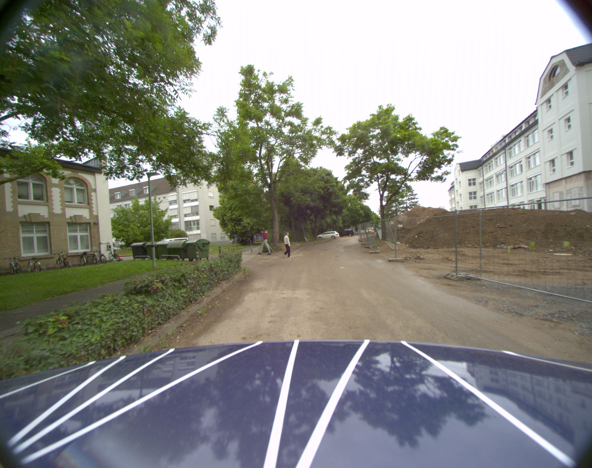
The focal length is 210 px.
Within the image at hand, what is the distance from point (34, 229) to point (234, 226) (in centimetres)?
1893

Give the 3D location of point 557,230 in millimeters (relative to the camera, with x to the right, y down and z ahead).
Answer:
(13406, -304, 10691)

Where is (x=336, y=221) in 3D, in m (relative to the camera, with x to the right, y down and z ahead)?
(9.26, -3.41, 49.06)

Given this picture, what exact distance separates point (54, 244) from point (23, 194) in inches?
274

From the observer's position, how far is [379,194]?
57.5 feet

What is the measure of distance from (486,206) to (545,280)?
67.5 meters

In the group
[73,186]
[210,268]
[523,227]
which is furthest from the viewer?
[73,186]

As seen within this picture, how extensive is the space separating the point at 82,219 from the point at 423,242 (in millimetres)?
25854

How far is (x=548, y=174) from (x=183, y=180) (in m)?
41.9

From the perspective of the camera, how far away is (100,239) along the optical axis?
16.9 m

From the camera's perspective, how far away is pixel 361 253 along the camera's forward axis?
48.2 feet

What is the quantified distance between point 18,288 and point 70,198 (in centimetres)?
1231

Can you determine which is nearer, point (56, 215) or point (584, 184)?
point (56, 215)

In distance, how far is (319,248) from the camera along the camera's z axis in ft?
66.3

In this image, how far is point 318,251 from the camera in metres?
17.0

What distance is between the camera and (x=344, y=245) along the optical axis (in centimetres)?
2092

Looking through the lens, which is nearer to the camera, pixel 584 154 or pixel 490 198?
pixel 584 154

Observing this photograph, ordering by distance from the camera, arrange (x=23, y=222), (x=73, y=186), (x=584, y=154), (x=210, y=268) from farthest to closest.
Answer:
(x=584, y=154)
(x=73, y=186)
(x=23, y=222)
(x=210, y=268)

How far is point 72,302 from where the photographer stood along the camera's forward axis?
17.7ft

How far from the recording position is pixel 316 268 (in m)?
10.1

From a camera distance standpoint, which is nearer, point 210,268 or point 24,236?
point 210,268

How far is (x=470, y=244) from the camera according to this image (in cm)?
1228

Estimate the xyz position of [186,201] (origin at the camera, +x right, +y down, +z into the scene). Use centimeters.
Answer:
(-2560, -788, 4783)
